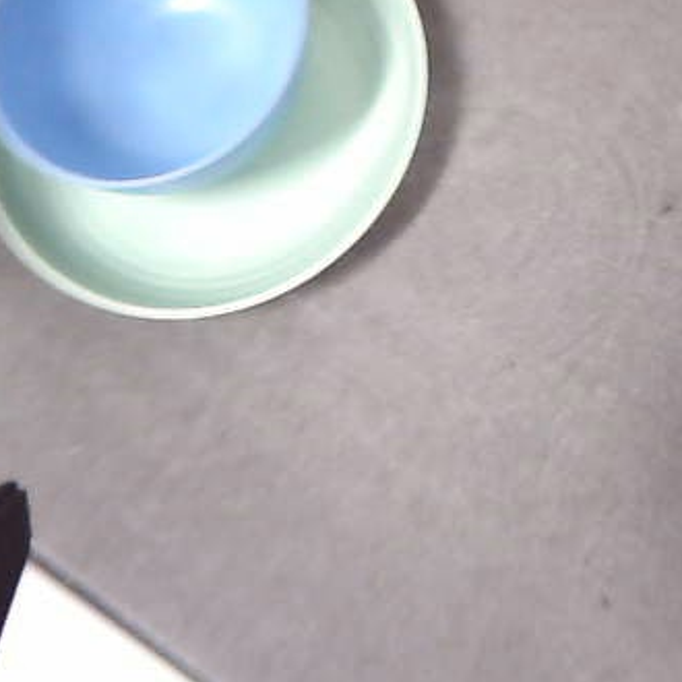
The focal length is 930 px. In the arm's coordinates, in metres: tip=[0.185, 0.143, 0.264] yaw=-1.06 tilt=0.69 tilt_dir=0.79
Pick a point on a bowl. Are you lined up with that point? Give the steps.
Bowl: at (141, 23)
Going straight down, the gripper lands at: (508, 548)
Offset right in the image: about -0.153 m
Offset up in the image: about 0.223 m
Image right, in the arm's axes = (cos(yaw), sin(yaw)) = (cos(-1.06), sin(-1.06)) = (0.489, -0.872)
Image up, in the arm's axes = (-sin(yaw), cos(yaw)) = (0.872, 0.489)
Move = offset right * image right + offset up * image up = -0.153 * (0.489, -0.872) + 0.223 * (0.872, 0.489) = (0.120, 0.242) m
New position = tip + move = (0.185, 0.143) + (0.120, 0.242) = (0.305, 0.385) m
Length of the move = sqrt(0.120^2 + 0.242^2) = 0.270 m
Lined up (within 0.02 m)? 0.270 >= 0.02, so no
